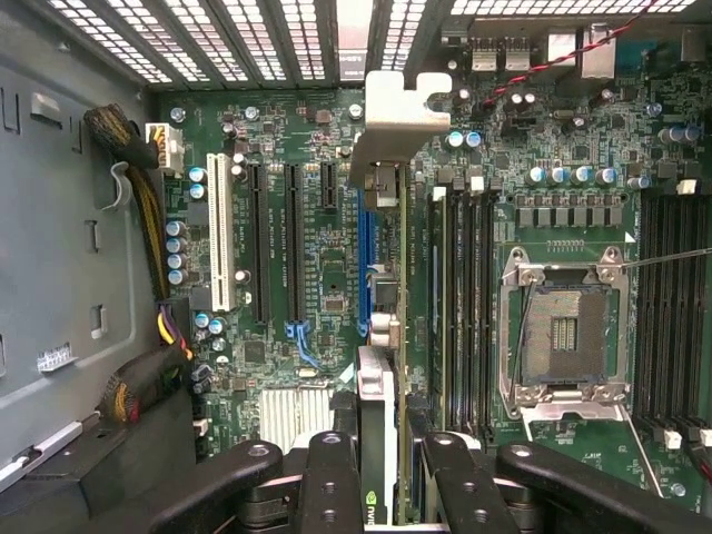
The distance between the lens and the gpu located at (377, 389) is 13.9 centimetres.
Looking at the open processor socket located at (562, 334) and point (512, 487), the camera sits closer to point (512, 487).
In this image, the depth of the green motherboard located at (313, 256) is roughly 25.3 centimetres.
Between point (31, 428) and point (267, 152), the nearer to the camera turns out to be point (31, 428).
